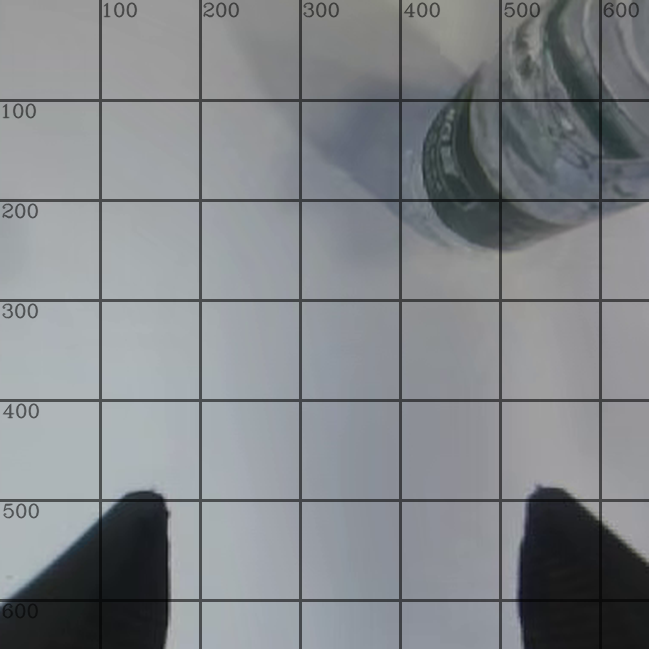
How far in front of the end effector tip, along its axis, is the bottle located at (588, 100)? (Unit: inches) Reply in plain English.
Looks like 3.9 inches.
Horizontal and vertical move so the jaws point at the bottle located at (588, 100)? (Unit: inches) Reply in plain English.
The offset is 2.2 inches right and 2.1 inches up.
